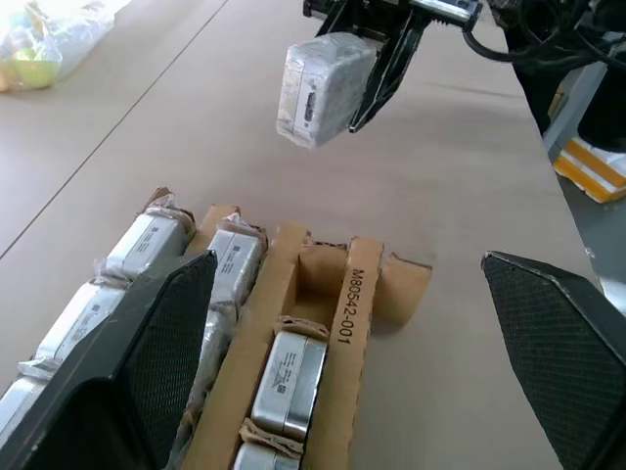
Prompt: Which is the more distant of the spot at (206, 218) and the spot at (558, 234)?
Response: The spot at (558, 234).

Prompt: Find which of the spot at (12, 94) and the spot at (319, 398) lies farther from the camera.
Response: The spot at (12, 94).

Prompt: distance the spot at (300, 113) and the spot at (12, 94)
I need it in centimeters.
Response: Around 30.3 cm.

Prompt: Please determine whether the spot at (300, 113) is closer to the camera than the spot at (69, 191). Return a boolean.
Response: True

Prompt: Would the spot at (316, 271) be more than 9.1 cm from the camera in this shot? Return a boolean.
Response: True

